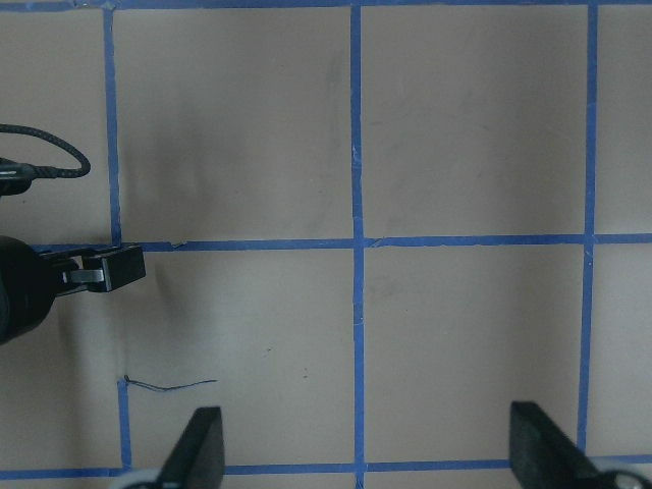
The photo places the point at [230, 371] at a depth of 0.493 metres.
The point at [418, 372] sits 0.496 metres from the camera.
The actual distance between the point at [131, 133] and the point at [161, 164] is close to 0.041 metres.
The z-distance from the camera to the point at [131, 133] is 0.471 metres.
